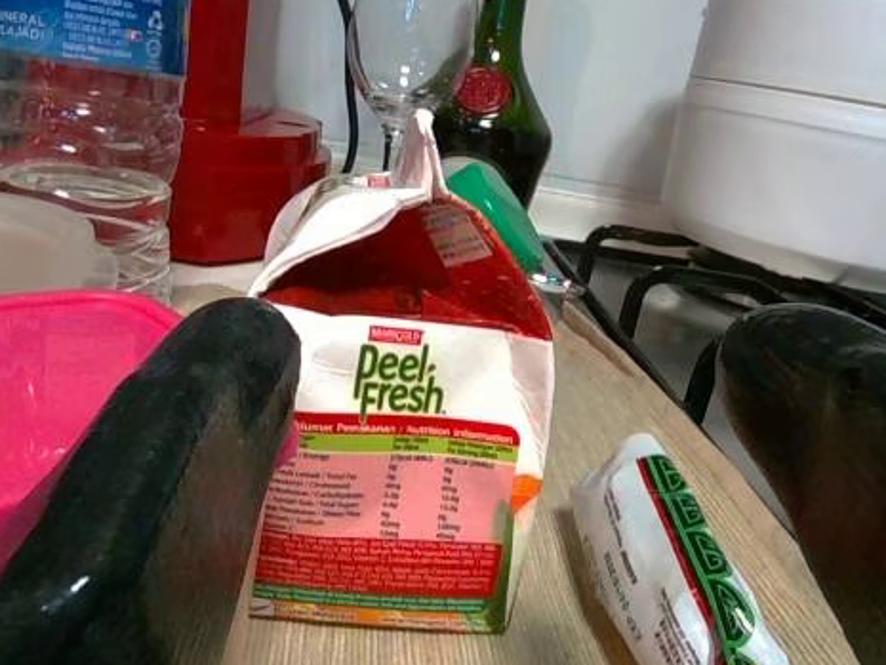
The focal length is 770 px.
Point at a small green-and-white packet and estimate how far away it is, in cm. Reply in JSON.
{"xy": [671, 582], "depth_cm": 15.1}
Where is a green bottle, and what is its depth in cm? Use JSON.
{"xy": [500, 79], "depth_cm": 48.9}
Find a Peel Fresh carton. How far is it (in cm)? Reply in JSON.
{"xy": [416, 422], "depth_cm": 15.2}
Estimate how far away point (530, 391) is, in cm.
15.5
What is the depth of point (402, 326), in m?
0.148
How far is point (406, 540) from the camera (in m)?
0.154
